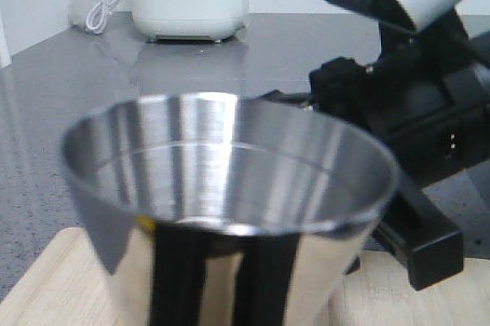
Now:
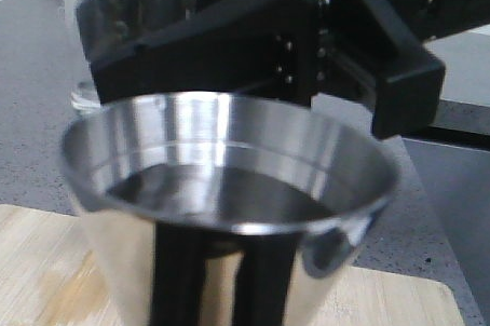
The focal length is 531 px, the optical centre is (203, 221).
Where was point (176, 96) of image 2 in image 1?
moved
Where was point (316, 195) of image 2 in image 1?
moved
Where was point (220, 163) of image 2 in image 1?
moved
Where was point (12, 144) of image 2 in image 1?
hidden
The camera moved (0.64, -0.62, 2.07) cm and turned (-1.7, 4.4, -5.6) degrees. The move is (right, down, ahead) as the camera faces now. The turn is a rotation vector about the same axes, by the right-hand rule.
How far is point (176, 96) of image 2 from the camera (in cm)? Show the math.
Match in image 1: it moved, so can't triangulate
Estimated depth ~ 9.3 cm
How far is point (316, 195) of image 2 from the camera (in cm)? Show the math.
Match in image 1: it moved, so can't triangulate
Estimated depth ~ 9.3 cm
